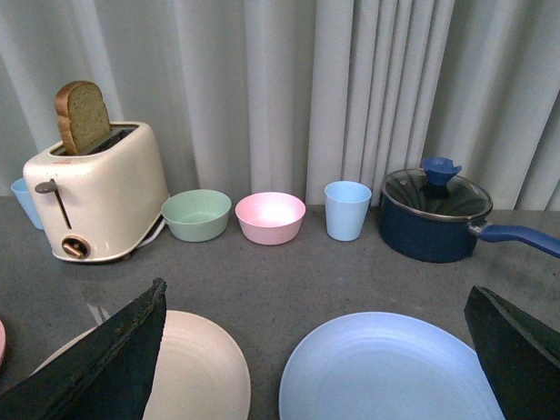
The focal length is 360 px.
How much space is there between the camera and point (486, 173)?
69.7 cm

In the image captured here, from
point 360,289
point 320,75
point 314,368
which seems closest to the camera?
point 314,368

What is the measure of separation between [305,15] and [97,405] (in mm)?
608

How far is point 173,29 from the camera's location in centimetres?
57.1

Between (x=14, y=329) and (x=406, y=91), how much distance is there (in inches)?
25.80

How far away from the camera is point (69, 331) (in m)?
0.438

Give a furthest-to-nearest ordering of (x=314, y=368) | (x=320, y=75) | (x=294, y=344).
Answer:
(x=320, y=75), (x=294, y=344), (x=314, y=368)

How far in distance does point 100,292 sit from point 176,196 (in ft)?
0.695

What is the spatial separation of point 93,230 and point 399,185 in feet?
1.538

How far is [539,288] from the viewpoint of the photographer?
50.4 cm

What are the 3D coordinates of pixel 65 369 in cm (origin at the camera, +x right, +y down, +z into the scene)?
(-4.0, 3.0, 6.7)

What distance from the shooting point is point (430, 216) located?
51.6 cm

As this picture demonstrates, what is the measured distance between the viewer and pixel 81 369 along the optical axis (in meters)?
0.067

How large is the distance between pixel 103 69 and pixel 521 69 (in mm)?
687

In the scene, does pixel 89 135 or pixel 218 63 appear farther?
pixel 218 63

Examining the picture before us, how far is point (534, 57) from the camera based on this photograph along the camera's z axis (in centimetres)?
57.3

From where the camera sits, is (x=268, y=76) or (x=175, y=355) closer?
(x=175, y=355)

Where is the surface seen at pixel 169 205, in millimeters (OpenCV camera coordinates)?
(-191, -7, 627)

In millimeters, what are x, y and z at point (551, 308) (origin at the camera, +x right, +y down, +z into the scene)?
(361, 131, 471)

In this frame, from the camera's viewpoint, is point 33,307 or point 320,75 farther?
point 320,75

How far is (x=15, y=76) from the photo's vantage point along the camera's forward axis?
23.54 inches

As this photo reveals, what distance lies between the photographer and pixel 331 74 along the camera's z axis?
57.5 centimetres

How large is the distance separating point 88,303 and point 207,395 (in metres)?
0.228
